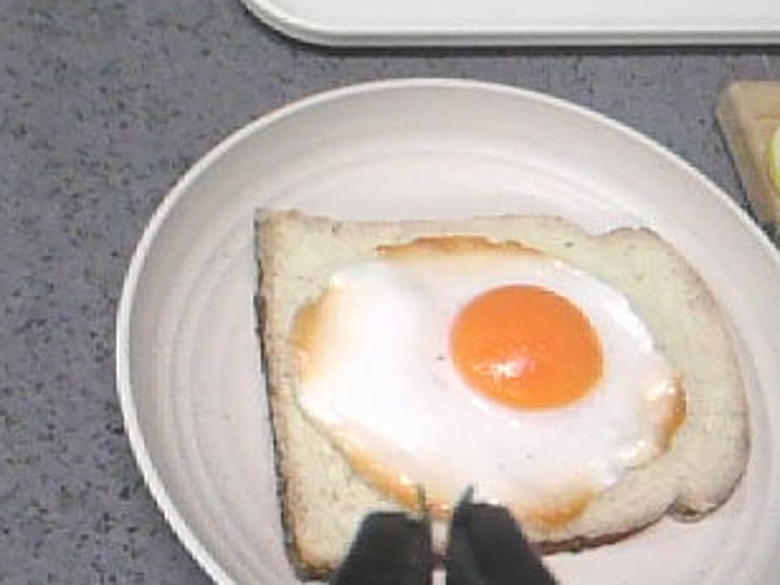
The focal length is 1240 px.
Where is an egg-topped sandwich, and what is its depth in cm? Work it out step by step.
Position in the image: (538, 368)
Edges: (269, 396), (732, 345)
Apparent span = √((732 − 269)² + (396 − 345)²) = 466 px
Actual span ≈ 13.5 cm
Depth = focal length × actual span / apparent span = 1240 × 13.5 / 466 = 35.9 cm
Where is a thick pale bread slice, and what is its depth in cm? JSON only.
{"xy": [307, 249], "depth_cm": 34.7}
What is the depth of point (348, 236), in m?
0.35
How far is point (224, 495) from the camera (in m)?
0.31
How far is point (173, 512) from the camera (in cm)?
28.8
